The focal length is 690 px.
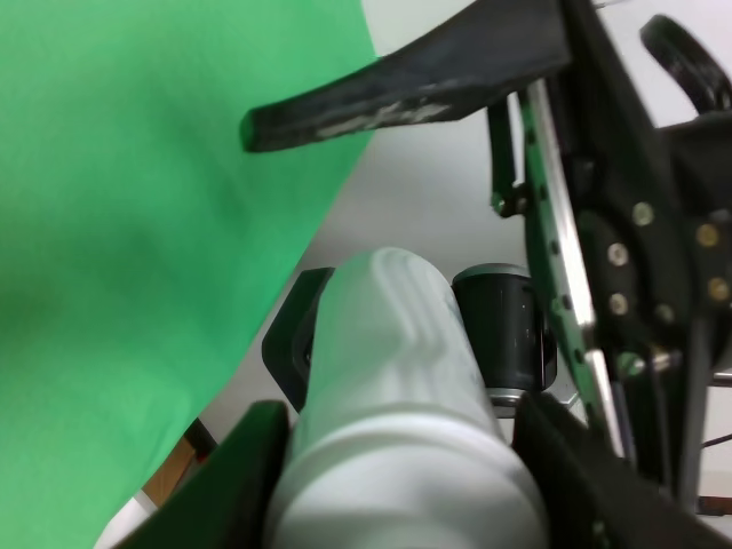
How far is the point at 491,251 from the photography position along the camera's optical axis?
34.44 inches

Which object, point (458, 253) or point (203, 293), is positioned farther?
point (458, 253)

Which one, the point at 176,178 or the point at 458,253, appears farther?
the point at 458,253

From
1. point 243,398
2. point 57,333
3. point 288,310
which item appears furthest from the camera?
point 243,398

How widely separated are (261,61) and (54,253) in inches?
9.06

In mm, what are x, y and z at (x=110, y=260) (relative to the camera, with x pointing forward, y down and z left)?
(375, -6, 136)

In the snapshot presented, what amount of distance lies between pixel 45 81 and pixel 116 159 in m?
0.053

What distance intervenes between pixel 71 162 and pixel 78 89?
3.9 centimetres

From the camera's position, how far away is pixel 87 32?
0.371m

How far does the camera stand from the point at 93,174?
0.368m

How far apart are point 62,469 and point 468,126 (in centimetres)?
53.1

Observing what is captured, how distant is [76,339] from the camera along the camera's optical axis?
35.3 centimetres

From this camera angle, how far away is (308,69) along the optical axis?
1.854 ft

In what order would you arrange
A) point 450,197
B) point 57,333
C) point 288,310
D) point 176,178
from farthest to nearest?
1. point 450,197
2. point 288,310
3. point 176,178
4. point 57,333

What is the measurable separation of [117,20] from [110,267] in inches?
5.41

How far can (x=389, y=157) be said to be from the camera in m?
0.784

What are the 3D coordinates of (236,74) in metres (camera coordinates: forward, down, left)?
(0.480, -0.135, 0.089)

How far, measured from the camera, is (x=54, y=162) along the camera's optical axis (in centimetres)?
34.8

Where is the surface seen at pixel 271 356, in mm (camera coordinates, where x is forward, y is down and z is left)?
(461, 56, 62)

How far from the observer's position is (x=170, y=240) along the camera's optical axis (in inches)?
16.36

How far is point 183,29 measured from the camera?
43.6 cm

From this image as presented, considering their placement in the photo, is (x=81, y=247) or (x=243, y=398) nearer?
(x=81, y=247)

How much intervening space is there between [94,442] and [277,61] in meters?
0.305
